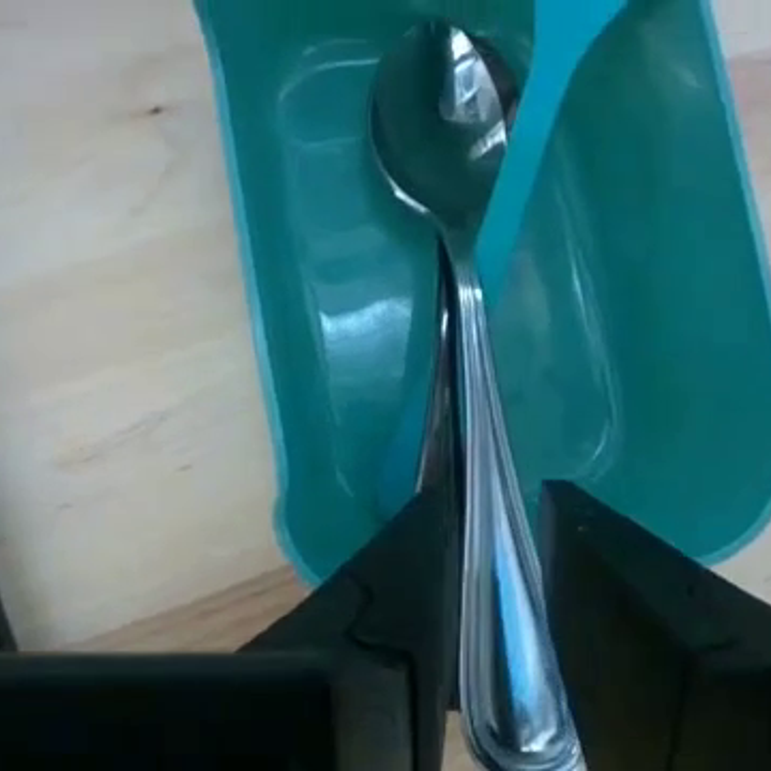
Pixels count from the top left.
to point at the teal tray located at column 729, row 322 how must the gripper move in left right and up down
Use cm. Number only. Count right and up as positive.

(5.1, 1.9)

Hey, is the spoon located at column 472, row 386 within 8 centimetres of your fingertips right now?

Yes

How much approach distance remains between the fingertips and the teal tray located at column 729, row 322? Use cm. Number only.

4.8

